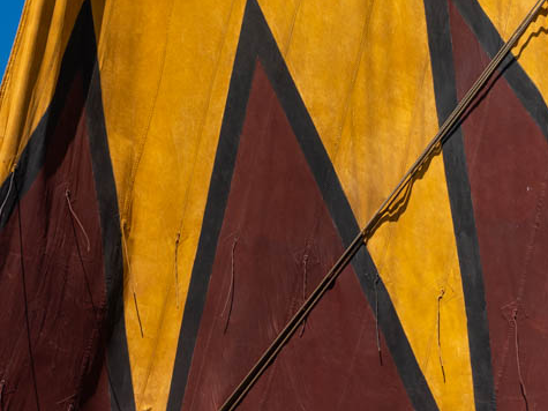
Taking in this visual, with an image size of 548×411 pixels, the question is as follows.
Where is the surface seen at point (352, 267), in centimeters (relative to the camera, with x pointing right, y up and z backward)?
(47, -38, -621)

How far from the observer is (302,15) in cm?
644

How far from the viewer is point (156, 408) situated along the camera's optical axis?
5.66 meters

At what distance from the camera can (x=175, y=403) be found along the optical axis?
18.7 feet

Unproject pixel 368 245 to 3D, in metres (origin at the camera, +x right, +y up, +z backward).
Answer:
(0.58, -0.24, -6.28)

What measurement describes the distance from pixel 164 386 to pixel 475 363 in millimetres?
1953

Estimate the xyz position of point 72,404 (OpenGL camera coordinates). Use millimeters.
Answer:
(-1107, -1095, -5456)

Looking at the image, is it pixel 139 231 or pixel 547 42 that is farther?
pixel 547 42

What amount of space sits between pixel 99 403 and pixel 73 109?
1678mm

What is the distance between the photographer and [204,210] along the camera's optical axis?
5978 millimetres

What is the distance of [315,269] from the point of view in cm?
612

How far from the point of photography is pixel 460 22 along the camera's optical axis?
22.6ft

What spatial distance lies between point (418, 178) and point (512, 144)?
0.70 meters

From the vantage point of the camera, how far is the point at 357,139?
253 inches

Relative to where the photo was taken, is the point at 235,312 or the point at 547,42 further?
the point at 547,42

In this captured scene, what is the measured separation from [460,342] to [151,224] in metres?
2.04

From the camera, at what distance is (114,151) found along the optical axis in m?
5.83

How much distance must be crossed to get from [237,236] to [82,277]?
965 millimetres

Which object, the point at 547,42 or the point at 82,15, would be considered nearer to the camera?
the point at 82,15

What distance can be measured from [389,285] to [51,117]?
2287mm

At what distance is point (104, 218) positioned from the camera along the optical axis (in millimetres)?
5735
